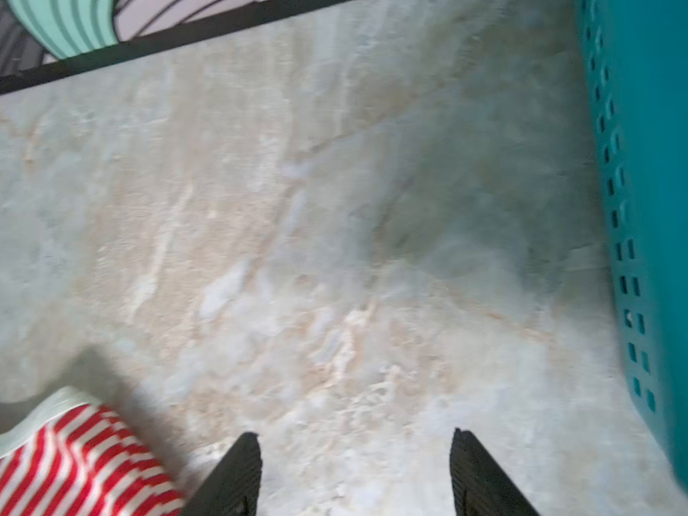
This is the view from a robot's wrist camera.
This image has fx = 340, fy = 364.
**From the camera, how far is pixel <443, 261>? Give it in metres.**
It's about 0.148m away.

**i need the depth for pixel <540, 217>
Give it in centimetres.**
Depth: 13.9cm.

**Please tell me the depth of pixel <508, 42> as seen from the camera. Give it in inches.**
The camera is 5.8in from pixel <508, 42>.

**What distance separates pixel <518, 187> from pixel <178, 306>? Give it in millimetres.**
I'd say 173mm.

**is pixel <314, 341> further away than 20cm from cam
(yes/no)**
no

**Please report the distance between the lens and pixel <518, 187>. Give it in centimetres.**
14.2cm.

